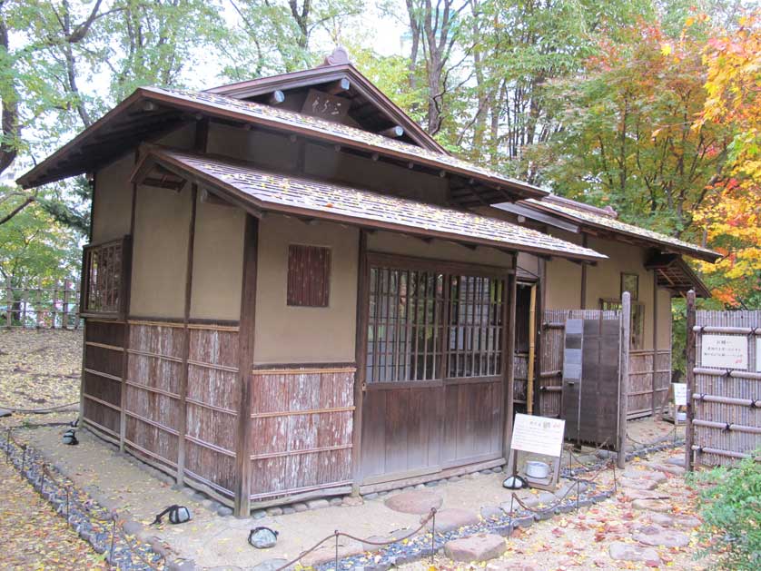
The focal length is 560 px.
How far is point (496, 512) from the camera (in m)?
6.434
